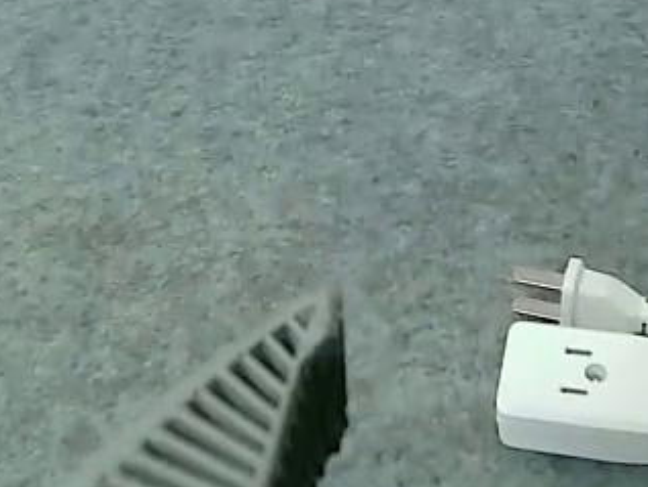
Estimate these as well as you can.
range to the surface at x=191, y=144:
0.363 metres
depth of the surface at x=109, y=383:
0.295 metres
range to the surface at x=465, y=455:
0.257 metres
